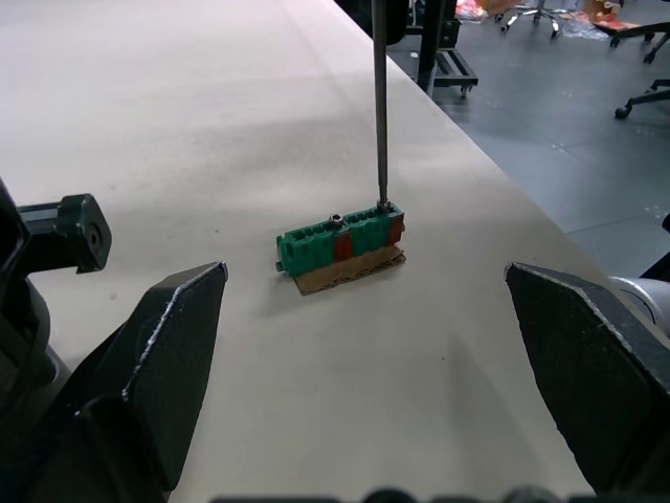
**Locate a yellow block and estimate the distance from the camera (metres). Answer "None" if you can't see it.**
None

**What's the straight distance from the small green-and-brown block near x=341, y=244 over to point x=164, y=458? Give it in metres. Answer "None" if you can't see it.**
0.093 metres.

